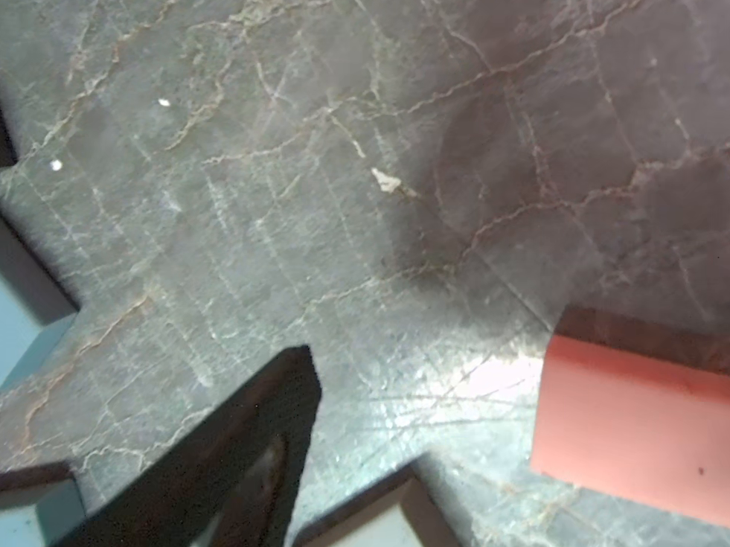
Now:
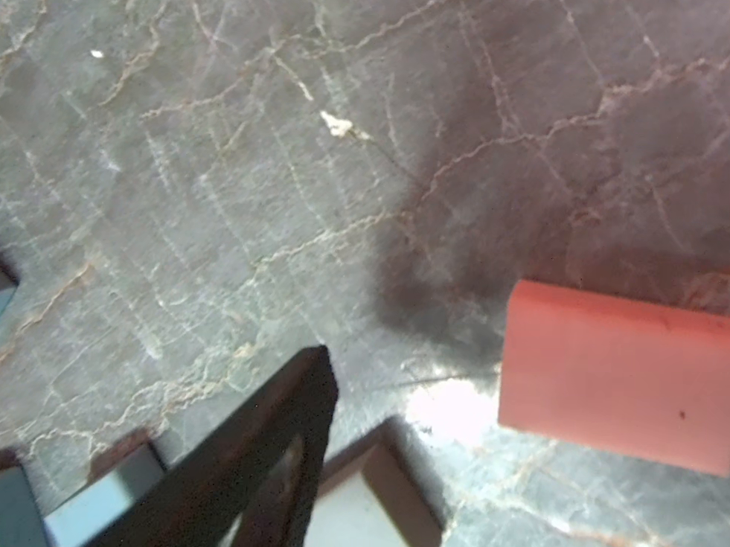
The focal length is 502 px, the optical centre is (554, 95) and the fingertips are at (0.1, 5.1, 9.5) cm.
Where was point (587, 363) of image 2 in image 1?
[613, 415]
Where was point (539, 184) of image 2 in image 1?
[573, 247]
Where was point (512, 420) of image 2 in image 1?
[540, 463]
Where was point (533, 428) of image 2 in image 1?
[560, 472]
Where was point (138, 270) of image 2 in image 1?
[194, 303]
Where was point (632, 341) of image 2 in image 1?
[655, 397]
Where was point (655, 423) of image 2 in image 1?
[674, 476]
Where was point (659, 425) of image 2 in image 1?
[678, 478]
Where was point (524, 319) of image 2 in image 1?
[555, 370]
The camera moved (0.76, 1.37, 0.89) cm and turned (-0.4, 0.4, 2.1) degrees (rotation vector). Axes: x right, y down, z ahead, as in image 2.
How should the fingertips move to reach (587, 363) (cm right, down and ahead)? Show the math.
Same point in image 1: (613, 415)
Lens distortion: small, but non-square pixels can throw off triangulation
Depth by eye: about 9.5 cm
Right of the camera: about 0.6 cm
Down from the camera: about 4.7 cm
Offset = (right, down, depth) - fingertips = (0.6, 4.7, 9.5) - (0.1, 5.1, 9.5) = (0.5, -0.4, 0.0) cm
Between the fingers? yes
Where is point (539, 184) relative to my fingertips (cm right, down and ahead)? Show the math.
Same point in image 1: (573, 247)
Lens distortion: small
Corrected for the turn = (573, 247) rotated by (0.4, -0.4, -2.1) degrees = (575, 242)
Disparity in y = 242 - 184 = 58 px
Pixels from centre = 242 - 95 = 147 px
Depth = (focal length * move down - pixels from centre * move ahead) / disparity = (502 * 1.37 - 147 * 0.89) / 58 = (687.74 - 130.83) / 58 = 556.91 / 58 = 9.6 cm
Right of the camera = (x - centre x) * depth / focal length = (539 - 554) * 9.6 / 502 = -0.3 cm
Down from the camera = (y - centre y) * depth / focal length = (184 - 95) * 9.6 / 502 = 1.7 cm
Offset = (right, down, depth) - fingertips = (-0.3, 1.7, 9.6) - (0.1, 5.1, 9.5) = (-0.4, -3.4, 0.1) cm
Between the fingers? no
